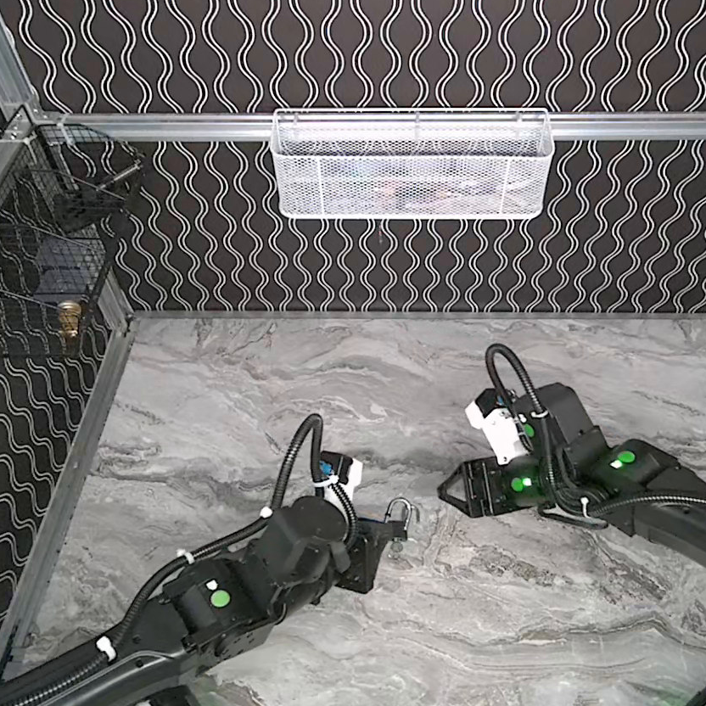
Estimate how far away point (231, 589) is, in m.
0.555
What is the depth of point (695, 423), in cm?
107.1
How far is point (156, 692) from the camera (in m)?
0.616
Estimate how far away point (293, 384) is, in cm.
112.6
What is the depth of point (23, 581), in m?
0.948
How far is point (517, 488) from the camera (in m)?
0.705
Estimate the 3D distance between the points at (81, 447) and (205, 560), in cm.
62.5
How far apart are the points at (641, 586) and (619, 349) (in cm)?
45.2
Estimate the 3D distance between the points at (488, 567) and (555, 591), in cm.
9.8
